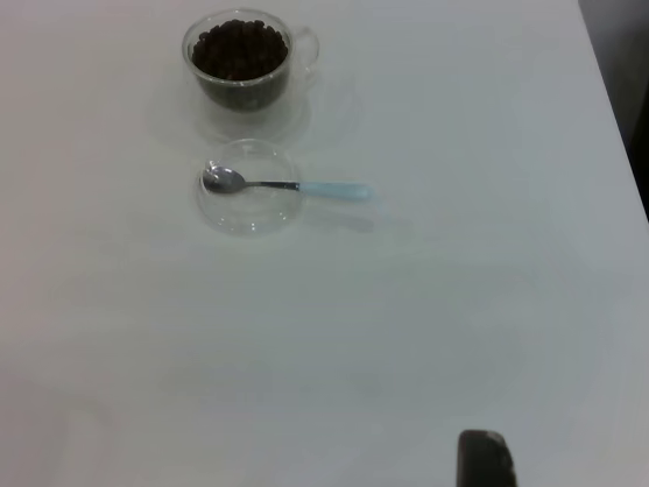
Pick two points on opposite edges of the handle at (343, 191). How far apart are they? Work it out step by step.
True size ≈ 5.8 cm
Edge pixels: (299, 190), (370, 192)
Apparent size = √((370 − 299)² + (192 − 190)²) = 71 px
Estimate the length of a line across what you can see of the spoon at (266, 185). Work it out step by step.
True size ≈ 13.6 cm
Edge pixels: (201, 178), (369, 198)
Apparent size = √((369 − 201)² + (198 − 178)²) = 169 px
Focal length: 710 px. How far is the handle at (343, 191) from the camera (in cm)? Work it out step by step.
Distance from the camera = focal length × true size ÷ apparent size = 710 × 5.8 ÷ 71 = 58.0 cm
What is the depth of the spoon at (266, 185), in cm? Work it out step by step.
Distance from the camera = focal length × true size ÷ apparent size = 710 × 13.6 ÷ 169 = 57.1 cm
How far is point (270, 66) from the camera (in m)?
0.56
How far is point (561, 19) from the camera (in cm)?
68.9
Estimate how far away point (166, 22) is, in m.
0.67
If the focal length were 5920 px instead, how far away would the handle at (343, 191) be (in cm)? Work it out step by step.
Distance from the camera = focal length × true size ÷ apparent size = 5920 × 5.8 ÷ 71 = 483.6 cm
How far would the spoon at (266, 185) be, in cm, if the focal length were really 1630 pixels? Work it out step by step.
Distance from the camera = focal length × true size ÷ apparent size = 1630 × 13.6 ÷ 169 = 131.2 cm
